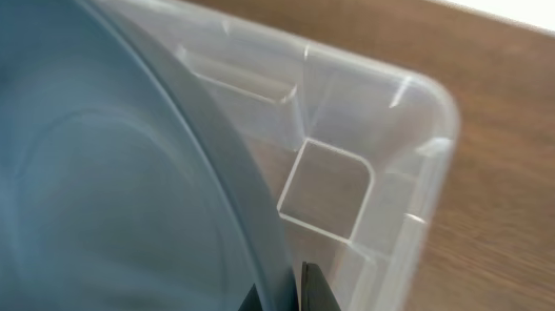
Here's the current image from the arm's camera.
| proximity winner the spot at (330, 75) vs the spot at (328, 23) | spot at (330, 75) |
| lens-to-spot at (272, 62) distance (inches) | 9.0 |
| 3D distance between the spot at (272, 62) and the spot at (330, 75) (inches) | 1.6 |
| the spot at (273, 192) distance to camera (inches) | 12.2 |
